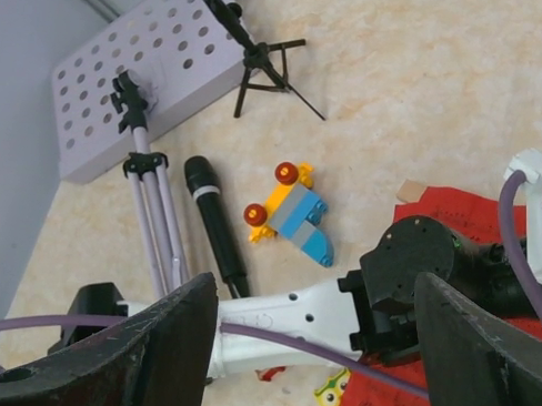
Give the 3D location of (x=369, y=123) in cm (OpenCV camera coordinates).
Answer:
(13.1, -10.5, 62.9)

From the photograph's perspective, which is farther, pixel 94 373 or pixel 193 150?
pixel 193 150

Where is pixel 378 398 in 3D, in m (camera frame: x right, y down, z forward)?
(0.108, 0.198, 0.470)

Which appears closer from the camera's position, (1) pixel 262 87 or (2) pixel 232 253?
(2) pixel 232 253

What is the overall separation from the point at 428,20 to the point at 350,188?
0.264 m

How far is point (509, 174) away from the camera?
0.260 meters

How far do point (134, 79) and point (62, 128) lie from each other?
6.65 inches

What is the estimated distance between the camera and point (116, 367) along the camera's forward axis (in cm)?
8.0

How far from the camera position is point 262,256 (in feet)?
2.082

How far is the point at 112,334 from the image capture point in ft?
0.311

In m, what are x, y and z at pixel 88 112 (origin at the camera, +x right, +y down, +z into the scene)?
(-0.316, -0.158, 0.884)

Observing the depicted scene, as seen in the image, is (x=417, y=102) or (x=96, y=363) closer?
(x=96, y=363)

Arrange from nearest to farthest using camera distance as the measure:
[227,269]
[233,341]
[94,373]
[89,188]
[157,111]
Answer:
1. [94,373]
2. [233,341]
3. [227,269]
4. [157,111]
5. [89,188]

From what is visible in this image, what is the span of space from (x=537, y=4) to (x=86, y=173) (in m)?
0.738

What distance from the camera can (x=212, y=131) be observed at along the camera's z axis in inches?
30.55

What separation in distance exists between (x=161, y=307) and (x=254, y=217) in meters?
0.476

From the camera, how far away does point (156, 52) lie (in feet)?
2.786

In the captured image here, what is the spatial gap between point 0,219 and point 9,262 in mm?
81

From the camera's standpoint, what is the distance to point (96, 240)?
81.5 centimetres

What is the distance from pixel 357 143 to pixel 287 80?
15.3 cm

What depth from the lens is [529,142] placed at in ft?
1.669

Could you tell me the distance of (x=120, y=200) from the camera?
82.5 cm

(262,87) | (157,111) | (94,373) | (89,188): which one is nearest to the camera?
(94,373)
